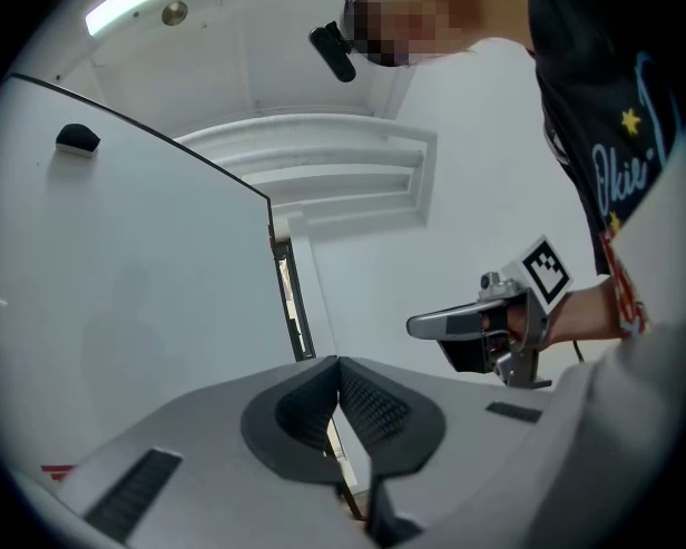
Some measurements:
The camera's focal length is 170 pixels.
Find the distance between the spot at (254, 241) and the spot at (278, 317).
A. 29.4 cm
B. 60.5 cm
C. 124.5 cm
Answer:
A.
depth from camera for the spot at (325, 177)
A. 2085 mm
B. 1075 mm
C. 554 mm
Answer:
B.
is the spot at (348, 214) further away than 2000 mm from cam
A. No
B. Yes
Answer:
A.
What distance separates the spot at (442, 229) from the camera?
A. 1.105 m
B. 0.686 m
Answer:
A.
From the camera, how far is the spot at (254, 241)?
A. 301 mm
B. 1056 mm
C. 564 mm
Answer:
C.
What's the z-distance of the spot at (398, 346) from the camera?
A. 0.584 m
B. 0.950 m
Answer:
B.
